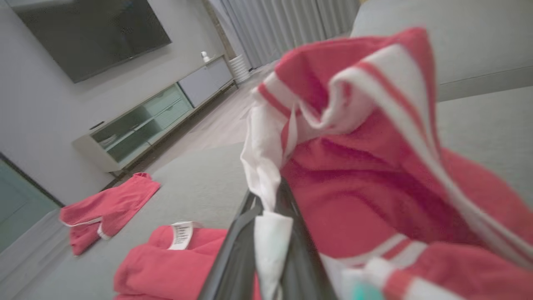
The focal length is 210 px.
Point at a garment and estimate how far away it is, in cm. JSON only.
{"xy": [95, 217], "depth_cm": 35.1}
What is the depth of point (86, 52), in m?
1.720
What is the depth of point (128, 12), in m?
2.011
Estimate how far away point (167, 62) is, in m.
2.430
